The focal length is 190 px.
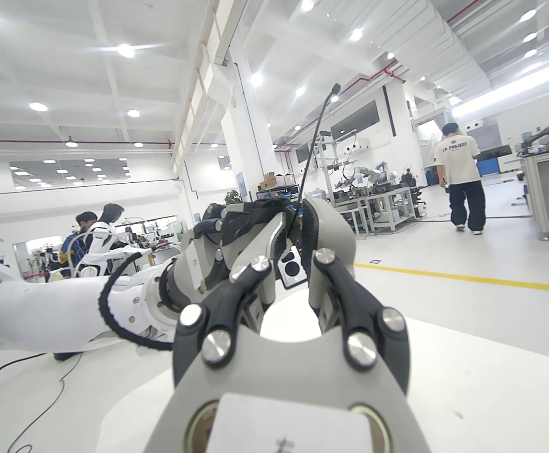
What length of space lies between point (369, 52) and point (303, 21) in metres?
1.692

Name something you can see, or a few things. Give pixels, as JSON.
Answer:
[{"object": "zip tie", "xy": [315, 137]}]

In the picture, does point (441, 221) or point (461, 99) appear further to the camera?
point (461, 99)

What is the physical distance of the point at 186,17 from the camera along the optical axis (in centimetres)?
298.7

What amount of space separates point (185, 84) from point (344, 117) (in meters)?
4.621

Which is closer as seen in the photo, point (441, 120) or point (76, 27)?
point (76, 27)

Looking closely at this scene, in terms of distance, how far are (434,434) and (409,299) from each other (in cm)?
165.8

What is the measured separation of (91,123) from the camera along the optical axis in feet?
14.950

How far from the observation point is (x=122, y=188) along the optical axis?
18.827 feet

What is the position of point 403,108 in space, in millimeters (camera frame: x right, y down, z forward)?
(3027, -2769, 5125)

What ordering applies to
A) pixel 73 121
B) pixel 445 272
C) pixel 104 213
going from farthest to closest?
pixel 73 121
pixel 104 213
pixel 445 272

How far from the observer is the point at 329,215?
0.108m

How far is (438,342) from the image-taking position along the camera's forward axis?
0.386 m

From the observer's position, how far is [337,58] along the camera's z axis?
3621mm

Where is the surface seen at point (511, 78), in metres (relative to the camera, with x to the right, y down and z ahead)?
(5.410, -3.263, 4.648)

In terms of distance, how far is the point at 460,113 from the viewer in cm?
542.0

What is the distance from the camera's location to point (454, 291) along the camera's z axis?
5.181 ft

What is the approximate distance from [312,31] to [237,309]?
425.3cm
